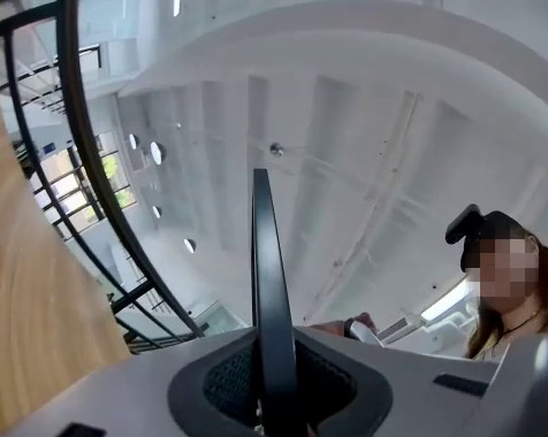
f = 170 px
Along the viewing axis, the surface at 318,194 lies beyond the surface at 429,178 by 139 centimetres.
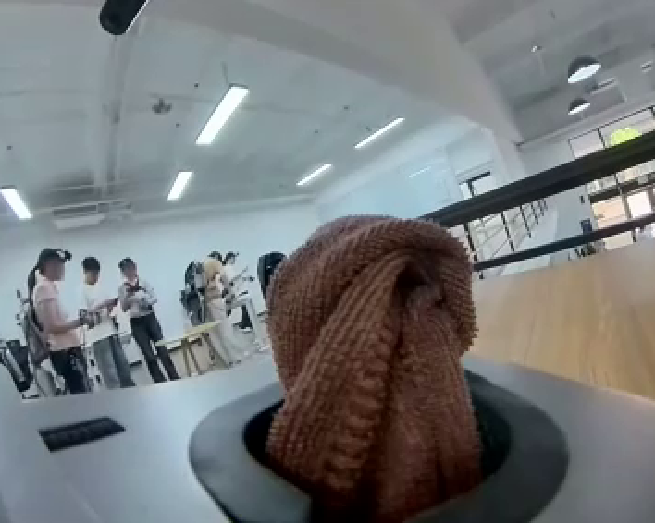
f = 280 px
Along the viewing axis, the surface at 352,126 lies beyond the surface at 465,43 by 288 centimetres.
